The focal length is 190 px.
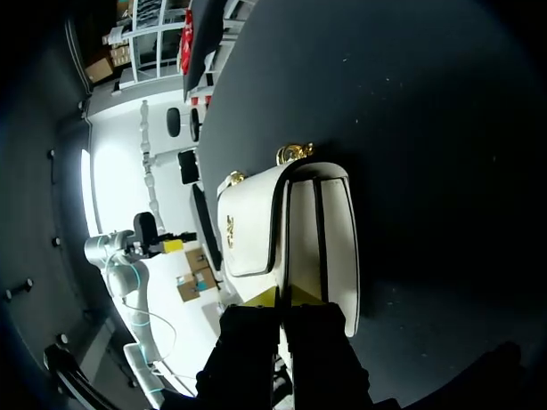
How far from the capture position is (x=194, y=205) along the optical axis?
141.3 centimetres

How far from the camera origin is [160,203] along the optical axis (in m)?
2.669

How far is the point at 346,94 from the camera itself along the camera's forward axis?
0.104m

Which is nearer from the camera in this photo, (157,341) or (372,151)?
(372,151)

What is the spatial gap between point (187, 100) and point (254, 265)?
1294mm

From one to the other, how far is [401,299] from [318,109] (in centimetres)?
15.3

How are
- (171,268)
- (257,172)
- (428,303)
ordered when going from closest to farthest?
(428,303) → (257,172) → (171,268)

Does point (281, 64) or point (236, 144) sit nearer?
point (281, 64)

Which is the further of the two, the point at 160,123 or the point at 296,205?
the point at 160,123

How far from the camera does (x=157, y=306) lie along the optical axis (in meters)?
2.223

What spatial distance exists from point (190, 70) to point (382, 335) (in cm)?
116.9

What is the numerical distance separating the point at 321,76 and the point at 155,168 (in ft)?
10.691

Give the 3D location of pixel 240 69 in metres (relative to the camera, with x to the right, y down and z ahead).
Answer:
(-0.051, -0.205, 0.229)

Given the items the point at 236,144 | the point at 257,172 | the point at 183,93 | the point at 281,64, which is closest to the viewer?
the point at 281,64

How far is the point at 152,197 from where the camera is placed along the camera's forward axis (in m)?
1.825

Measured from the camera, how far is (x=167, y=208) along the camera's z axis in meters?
2.709

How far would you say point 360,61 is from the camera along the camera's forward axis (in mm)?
85

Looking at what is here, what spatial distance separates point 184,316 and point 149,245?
2.885 meters

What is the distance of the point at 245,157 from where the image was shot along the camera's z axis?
0.915ft

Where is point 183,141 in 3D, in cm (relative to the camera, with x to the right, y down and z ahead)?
(-153.6, -108.5, 282.5)

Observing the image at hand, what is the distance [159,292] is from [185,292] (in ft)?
1.877

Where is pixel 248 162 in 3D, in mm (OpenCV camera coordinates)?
(-38, -64, 276)

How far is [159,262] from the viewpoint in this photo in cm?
230.8
